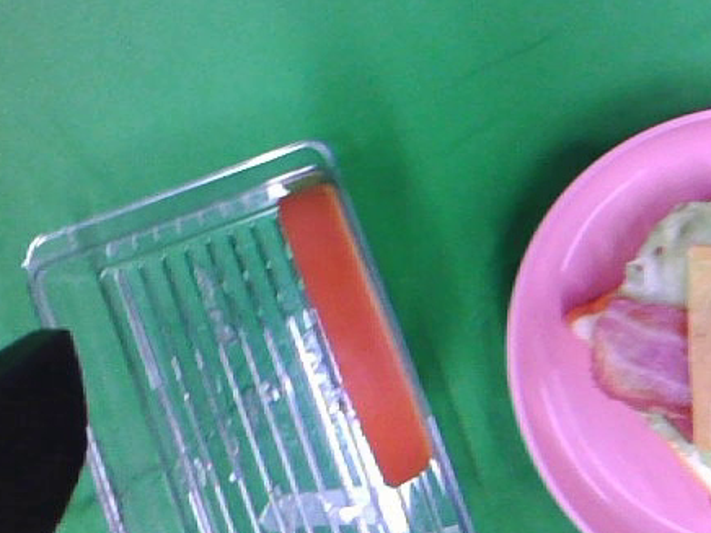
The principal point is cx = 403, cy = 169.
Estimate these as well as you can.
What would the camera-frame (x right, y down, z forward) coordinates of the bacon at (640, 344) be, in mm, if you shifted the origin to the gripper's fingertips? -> (96, 39, 207)
